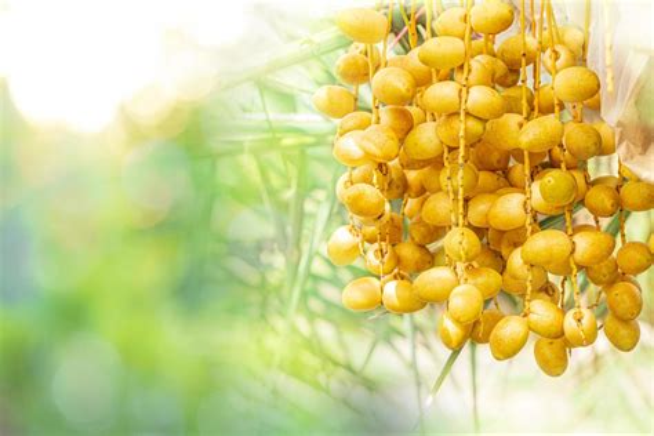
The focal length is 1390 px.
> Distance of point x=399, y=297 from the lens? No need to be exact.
Point x=399, y=297 sits about 929 mm away.
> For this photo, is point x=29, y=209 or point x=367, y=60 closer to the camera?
Pretty sure it's point x=29, y=209.
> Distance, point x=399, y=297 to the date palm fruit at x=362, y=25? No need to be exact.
Close to 182 mm.
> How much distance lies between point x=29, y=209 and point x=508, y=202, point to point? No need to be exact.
That's roughly 319 mm.
